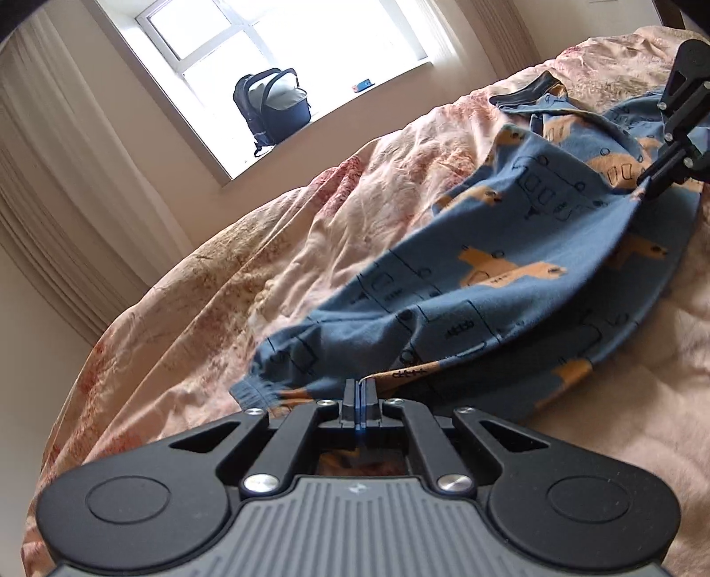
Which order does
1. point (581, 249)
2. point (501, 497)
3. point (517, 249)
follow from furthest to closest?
point (517, 249) > point (581, 249) > point (501, 497)

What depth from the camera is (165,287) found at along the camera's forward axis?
44.9 centimetres

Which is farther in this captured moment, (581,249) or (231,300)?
(231,300)

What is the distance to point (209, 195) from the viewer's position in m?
1.55

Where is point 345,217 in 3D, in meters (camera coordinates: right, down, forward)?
(-0.017, -0.109, 0.387)

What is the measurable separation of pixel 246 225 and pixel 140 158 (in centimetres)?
142.8

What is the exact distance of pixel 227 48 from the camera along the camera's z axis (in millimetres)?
1683

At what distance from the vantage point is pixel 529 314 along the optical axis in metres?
0.16

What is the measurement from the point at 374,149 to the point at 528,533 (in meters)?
0.57

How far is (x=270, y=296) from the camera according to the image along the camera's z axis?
36.6 centimetres

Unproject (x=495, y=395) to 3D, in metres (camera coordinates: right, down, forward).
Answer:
(0.069, 0.044, 0.155)

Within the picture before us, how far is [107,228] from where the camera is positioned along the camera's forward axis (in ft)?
4.57

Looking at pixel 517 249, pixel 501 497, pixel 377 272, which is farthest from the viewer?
pixel 377 272

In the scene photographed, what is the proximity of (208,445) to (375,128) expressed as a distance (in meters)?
1.79

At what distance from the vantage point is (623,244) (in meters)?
0.16

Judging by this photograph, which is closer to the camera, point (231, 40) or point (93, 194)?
point (93, 194)

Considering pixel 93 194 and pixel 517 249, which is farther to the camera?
pixel 93 194

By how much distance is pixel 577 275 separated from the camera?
0.15m

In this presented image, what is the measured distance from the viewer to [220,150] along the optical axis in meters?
1.53

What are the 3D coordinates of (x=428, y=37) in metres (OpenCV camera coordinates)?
(0.361, -1.435, 1.290)

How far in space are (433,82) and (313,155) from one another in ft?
2.58

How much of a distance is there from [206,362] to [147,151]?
5.246ft

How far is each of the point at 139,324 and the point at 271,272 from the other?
23.9 cm
